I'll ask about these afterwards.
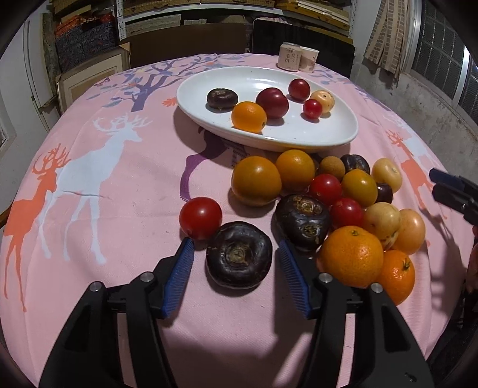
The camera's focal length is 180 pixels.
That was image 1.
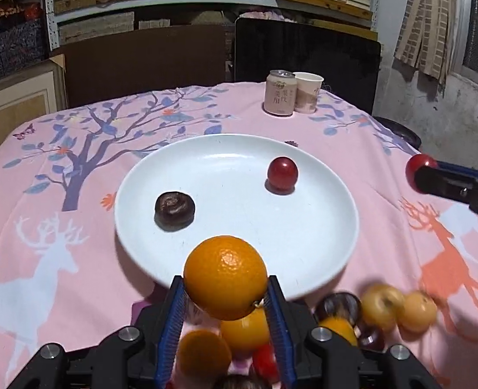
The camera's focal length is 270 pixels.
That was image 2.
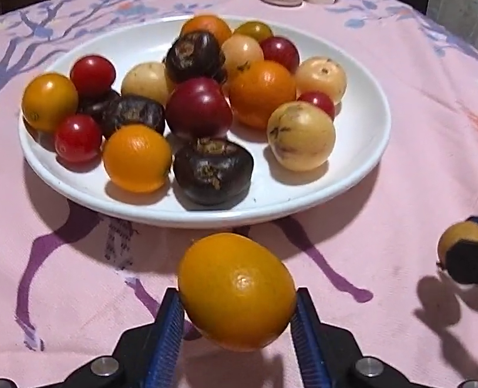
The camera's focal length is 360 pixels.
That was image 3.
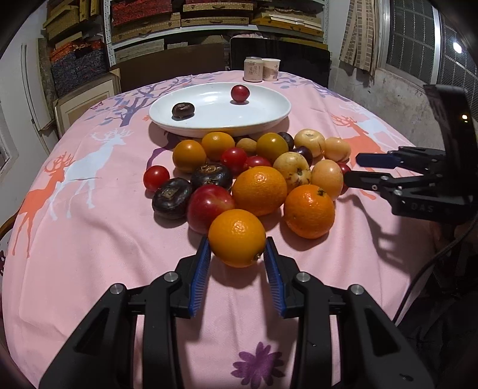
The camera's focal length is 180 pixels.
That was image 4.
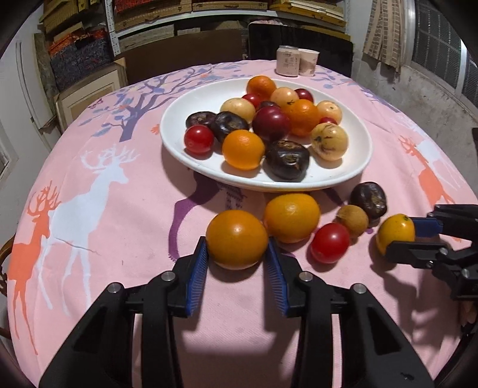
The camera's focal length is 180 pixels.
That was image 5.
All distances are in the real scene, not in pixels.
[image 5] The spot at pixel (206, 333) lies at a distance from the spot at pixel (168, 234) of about 8.1 cm.
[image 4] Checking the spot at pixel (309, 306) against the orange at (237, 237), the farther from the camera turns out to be the orange at (237, 237).
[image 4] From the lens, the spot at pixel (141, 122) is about 32.0 cm away.
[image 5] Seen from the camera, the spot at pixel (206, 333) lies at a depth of 9.3 cm.
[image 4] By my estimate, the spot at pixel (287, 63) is 121.4 cm from the camera.
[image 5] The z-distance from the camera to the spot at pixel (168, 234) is 13.8 cm.
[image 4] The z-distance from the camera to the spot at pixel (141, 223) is 15.9 cm.
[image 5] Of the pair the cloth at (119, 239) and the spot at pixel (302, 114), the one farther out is the spot at pixel (302, 114).
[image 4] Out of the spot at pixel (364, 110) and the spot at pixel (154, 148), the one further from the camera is the spot at pixel (364, 110).
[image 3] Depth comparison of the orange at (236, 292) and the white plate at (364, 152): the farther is the white plate.
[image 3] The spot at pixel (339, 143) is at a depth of 23.3 cm.
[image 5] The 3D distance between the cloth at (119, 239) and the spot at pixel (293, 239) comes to 14.1 cm.
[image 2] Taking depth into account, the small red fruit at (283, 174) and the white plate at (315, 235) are 8.1 cm apart.
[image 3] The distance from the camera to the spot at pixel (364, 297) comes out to 16.6 cm.
